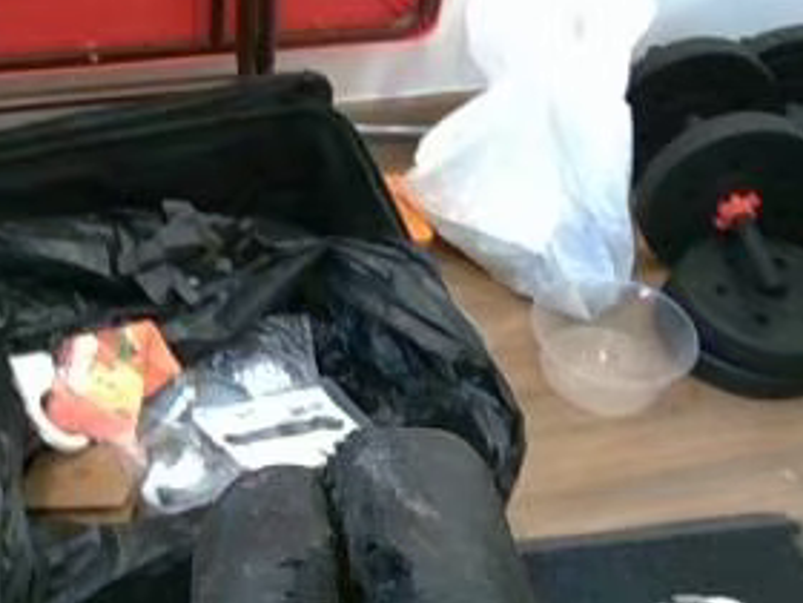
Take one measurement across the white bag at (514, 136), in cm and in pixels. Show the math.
Real size ≈ 20.8 cm
Endpoints: (437, 124), (630, 156)
Apparent size = √((630 − 437)² + (156 − 124)²) = 196 px
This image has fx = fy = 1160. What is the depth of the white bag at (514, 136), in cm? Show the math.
Distance from the camera = focal length × real size ÷ apparent size = 1160 × 20.8 ÷ 196 = 123.1 cm
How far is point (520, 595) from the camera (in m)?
0.077
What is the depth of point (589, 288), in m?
1.238
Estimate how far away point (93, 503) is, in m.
0.879
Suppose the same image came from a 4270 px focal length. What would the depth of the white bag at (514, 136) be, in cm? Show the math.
Distance from the camera = focal length × real size ÷ apparent size = 4270 × 20.8 ÷ 196 = 453.1 cm
